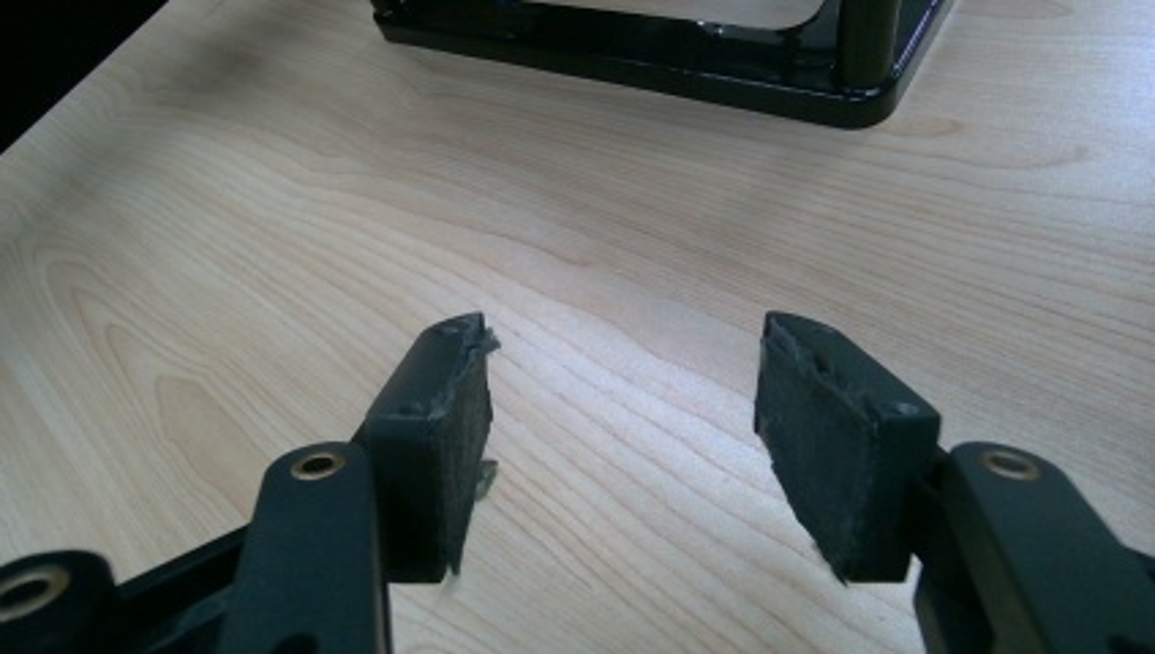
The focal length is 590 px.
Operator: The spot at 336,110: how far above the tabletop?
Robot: 0 mm.
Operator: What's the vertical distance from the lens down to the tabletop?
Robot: 165 mm.
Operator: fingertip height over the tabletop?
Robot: 66 mm.
